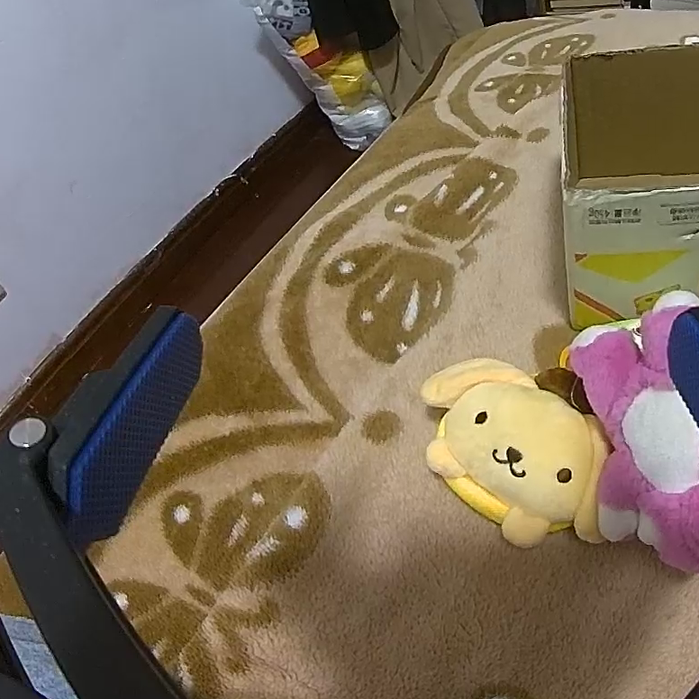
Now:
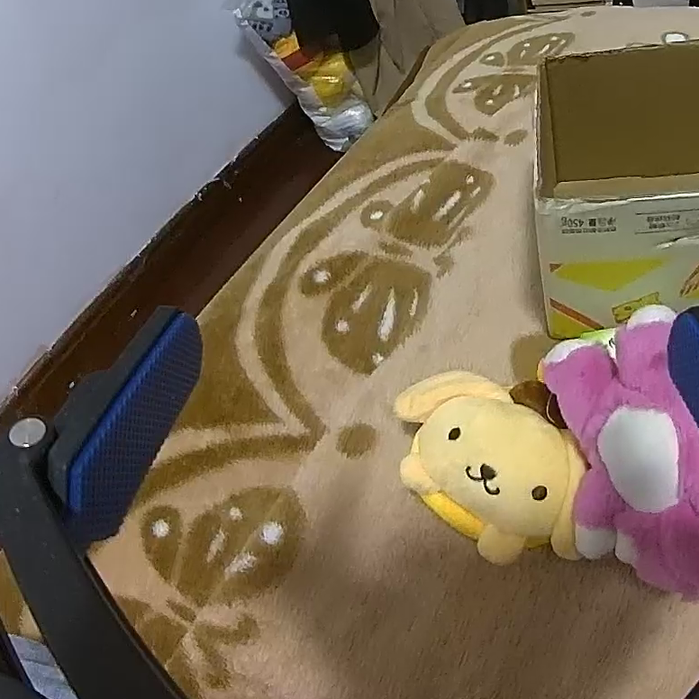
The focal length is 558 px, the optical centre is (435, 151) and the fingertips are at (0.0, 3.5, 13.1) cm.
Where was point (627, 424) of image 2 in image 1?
[651, 407]
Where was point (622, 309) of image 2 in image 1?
[644, 300]
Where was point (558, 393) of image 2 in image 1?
[584, 377]
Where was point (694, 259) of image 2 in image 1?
out of view
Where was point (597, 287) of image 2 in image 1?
[620, 278]
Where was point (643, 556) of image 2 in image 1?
[665, 537]
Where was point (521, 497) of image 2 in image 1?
[546, 480]
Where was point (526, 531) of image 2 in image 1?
[550, 514]
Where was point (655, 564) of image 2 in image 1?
[676, 545]
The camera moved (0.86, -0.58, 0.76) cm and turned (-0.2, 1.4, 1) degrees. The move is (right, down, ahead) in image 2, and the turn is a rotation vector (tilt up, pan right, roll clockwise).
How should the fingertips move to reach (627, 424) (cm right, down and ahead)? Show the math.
In image 1: (651, 407)
Lens distortion: too large to triangulate
Estimated depth ~ 17.2 cm
Right of the camera ~ 6.8 cm
Down from the camera ~ 9.7 cm
Offset = (right, down, depth) - fingertips = (6.8, 9.7, 17.2) - (0.0, 3.5, 13.1) = (6.8, 6.2, 4.1) cm
If I closed now, would that point be between the fingertips? no
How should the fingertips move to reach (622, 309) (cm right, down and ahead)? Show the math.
In image 1: (644, 300)
Lens distortion: noticeable, but triangulation still works here
Corrected for the turn = (644, 300) rotated by (0.2, -1.4, -1) degrees = (631, 293)
Disparity in y = 293 - 309 = -16 px
Pixels from centre = 293 - 151 = 142 px
Depth = (focal length * move down - pixels from centre * move ahead) / disparity = (558 * (-0.58) - 142 * 0.76) / (-16) = (-323.64 - 107.92) / (-16) = -431.56 / (-16) = 27.0 cm
Right of the camera ~ 9.7 cm
Down from the camera ~ 8.2 cm
Offset = (right, down, depth) - fingertips = (9.7, 8.2, 27.0) - (0.0, 3.5, 13.1) = (9.7, 4.7, 13.9) cm
If I closed now, would that point be between the fingertips? no
